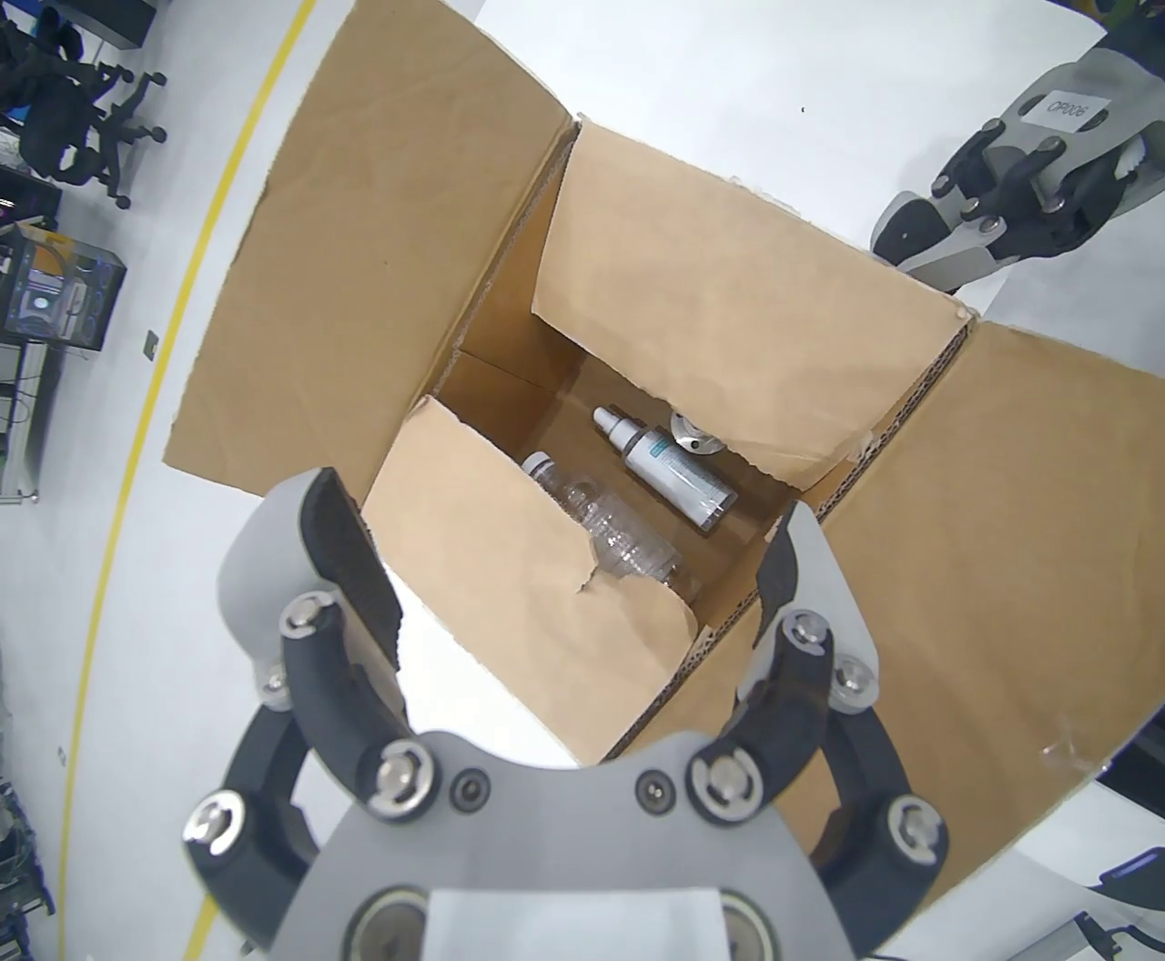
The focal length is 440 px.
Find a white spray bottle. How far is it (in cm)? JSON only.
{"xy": [671, 470], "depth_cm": 35.1}
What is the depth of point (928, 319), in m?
0.183
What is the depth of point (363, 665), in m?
0.079
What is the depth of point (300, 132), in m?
0.214
